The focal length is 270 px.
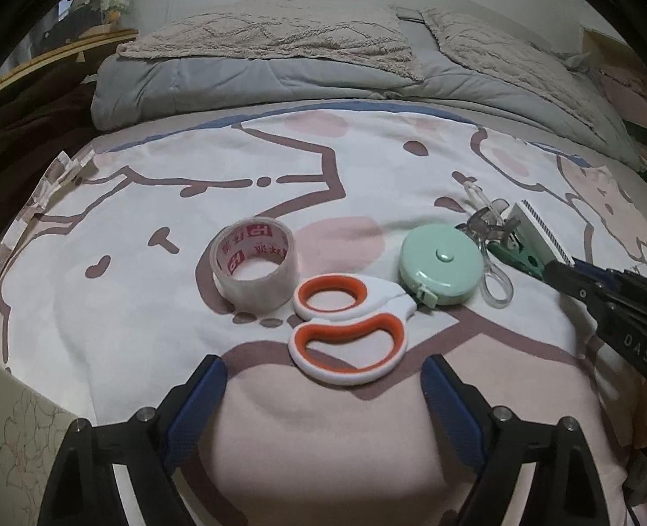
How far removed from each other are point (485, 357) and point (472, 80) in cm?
67.6

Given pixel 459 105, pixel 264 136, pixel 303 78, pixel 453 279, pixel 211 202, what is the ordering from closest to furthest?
pixel 453 279
pixel 211 202
pixel 264 136
pixel 303 78
pixel 459 105

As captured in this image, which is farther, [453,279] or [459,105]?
[459,105]

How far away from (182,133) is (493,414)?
1.148 feet

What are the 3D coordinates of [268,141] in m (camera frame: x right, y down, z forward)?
(-0.052, -0.117, 0.238)

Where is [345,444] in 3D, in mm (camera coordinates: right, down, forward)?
(9, 70, 87)

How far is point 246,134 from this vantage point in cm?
24.5

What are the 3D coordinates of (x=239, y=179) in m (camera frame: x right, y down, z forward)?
(-0.069, -0.070, 0.211)

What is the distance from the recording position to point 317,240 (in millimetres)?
165

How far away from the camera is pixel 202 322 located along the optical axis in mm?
127

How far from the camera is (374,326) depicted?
0.405 feet

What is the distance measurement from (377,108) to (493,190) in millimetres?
171

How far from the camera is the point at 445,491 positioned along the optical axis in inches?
2.75

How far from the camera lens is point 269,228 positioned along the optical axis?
0.466 ft

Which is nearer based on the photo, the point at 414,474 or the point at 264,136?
the point at 414,474

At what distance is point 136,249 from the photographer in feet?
0.538

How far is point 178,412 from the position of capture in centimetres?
6.8

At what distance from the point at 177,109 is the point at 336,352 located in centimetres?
58.1

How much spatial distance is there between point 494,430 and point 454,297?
77 millimetres

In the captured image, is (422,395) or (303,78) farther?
(303,78)

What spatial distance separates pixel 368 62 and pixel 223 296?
56.0cm

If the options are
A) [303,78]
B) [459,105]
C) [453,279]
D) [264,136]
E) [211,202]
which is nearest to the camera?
[453,279]

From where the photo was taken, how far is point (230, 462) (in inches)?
3.18
